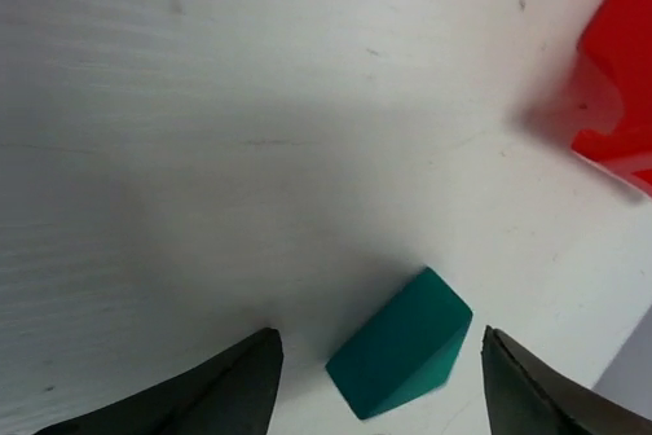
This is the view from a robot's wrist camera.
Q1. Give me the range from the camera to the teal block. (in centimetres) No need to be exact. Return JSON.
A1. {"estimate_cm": 16}

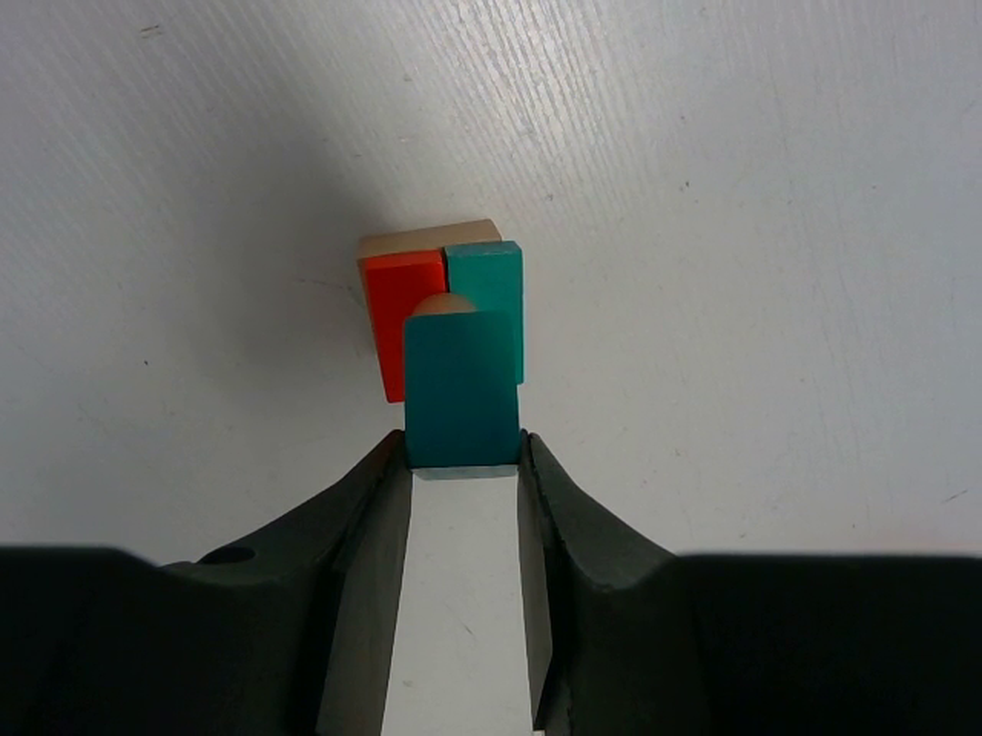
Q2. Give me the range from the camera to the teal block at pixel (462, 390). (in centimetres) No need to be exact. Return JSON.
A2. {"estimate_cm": 13}

